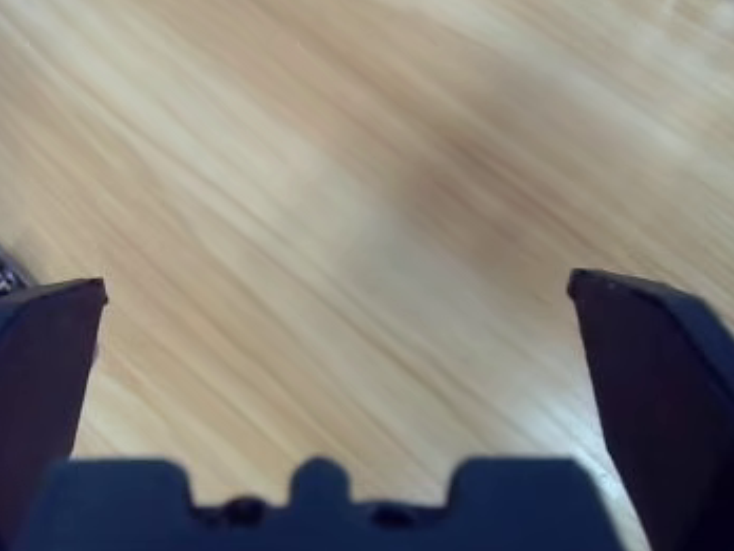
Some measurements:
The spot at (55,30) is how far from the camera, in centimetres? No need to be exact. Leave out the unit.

31

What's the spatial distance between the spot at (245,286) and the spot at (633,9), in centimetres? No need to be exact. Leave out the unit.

19

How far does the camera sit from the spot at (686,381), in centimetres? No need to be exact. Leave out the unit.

9

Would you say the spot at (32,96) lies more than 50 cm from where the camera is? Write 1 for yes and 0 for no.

0

